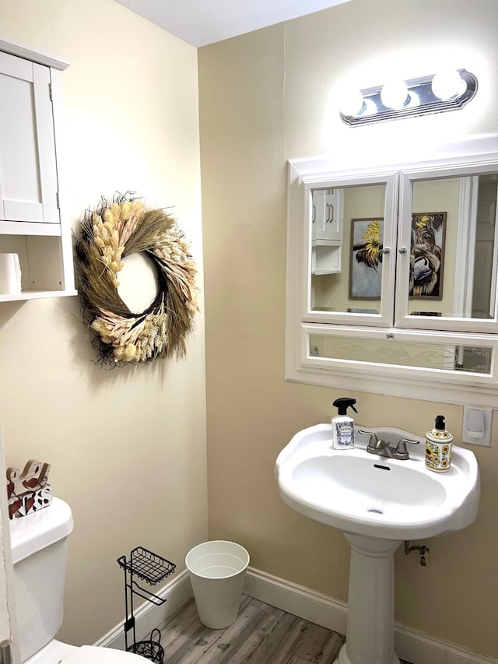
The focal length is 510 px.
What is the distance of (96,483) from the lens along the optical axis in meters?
1.83

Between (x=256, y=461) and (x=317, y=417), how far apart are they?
0.38 metres

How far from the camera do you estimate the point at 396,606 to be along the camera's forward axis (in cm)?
194

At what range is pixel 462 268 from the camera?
1.67 meters

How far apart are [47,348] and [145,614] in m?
1.20

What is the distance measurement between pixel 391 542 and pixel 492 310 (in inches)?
31.7

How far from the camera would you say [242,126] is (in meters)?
2.06

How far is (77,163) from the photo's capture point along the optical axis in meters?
1.66

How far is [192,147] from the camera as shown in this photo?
2146 mm

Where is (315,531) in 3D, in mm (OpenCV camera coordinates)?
(275, 824, 2098)

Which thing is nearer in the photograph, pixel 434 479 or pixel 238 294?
pixel 434 479

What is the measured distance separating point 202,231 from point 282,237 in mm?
406

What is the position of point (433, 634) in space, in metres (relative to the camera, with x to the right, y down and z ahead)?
(0.68, 1.12, 1.88)

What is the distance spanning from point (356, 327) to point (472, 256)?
0.46 metres

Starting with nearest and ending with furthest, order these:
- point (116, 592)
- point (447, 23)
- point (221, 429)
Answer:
point (447, 23) → point (116, 592) → point (221, 429)

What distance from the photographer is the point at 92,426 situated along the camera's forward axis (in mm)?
1798

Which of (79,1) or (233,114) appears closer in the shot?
(79,1)

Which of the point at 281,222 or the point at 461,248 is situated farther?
the point at 281,222

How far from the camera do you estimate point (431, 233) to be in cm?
170

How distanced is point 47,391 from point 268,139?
4.10 feet

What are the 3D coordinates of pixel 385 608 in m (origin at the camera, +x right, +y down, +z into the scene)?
(0.46, 0.94, 1.73)

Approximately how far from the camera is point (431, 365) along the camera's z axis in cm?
176

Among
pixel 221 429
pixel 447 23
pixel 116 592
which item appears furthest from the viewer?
pixel 221 429
